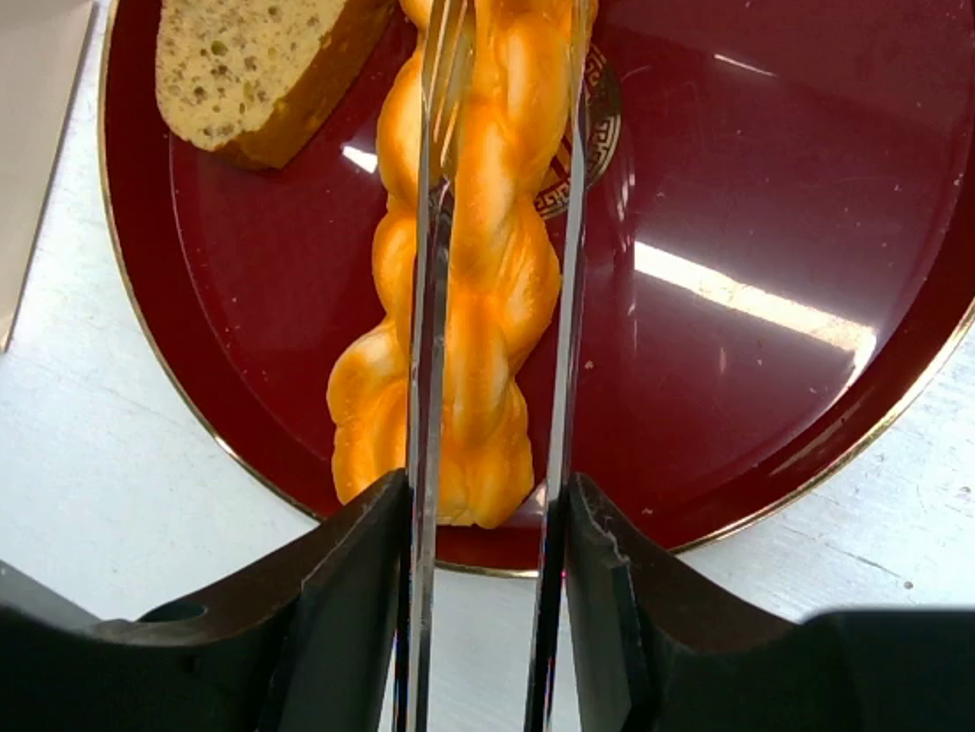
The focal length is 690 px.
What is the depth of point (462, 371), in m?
0.218
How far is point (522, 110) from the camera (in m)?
0.207
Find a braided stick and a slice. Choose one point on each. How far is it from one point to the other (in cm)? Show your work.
Braided stick: at (489, 246), depth ≈ 21.2 cm
Slice: at (260, 53), depth ≈ 23.2 cm
Gap in the image plane ≈ 10.6 cm
Depth gap = 23.2 - 21.2 = 2.0 cm
Distance = √(gap in the image plane² + depth gap²) = √(10.6² + 2.0²) = 10.8 cm
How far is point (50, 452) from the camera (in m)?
0.295
